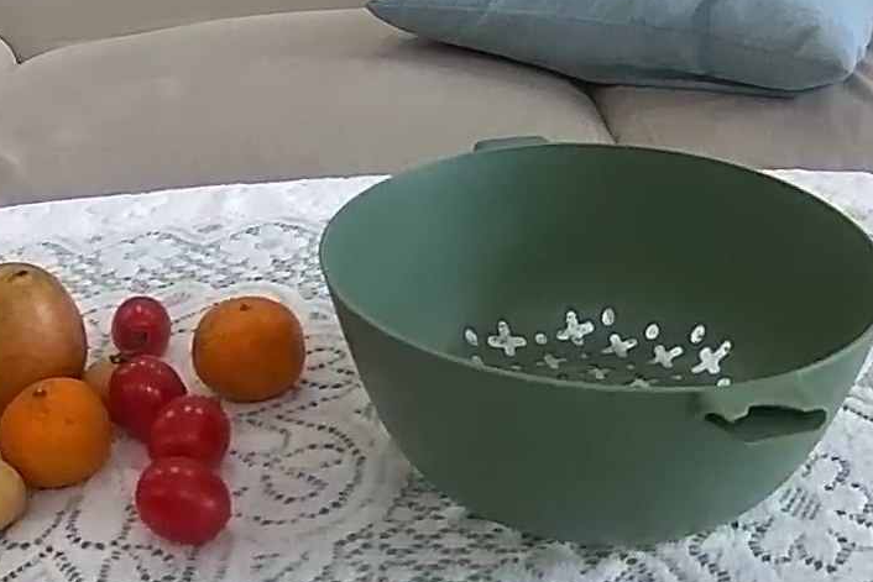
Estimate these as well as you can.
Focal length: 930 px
(1) Sweeping your gaze from the left side of the picture, which of the cherry tomato at (182, 499) or the green colander would you notice later?
Solution: the green colander
(2) Which way must the camera pan, right or left, for the green colander to leave the frame without ever passing the middle?
Solution: left
(3) Moving your eyes upward from the bottom of the picture, which do you hit first: the cherry tomato at (182, 499) or the green colander?
Solution: the cherry tomato
